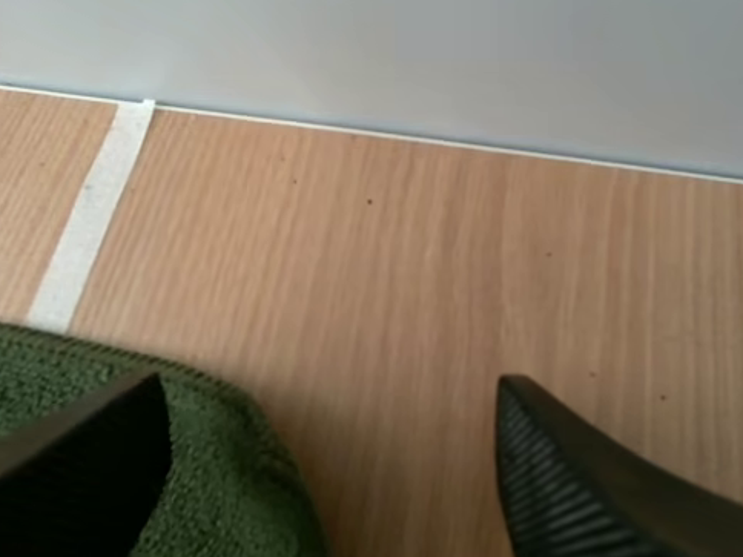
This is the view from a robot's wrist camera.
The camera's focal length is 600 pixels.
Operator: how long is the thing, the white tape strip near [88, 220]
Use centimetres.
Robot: 6.6 centimetres
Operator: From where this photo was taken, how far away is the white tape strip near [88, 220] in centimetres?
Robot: 15.7 centimetres
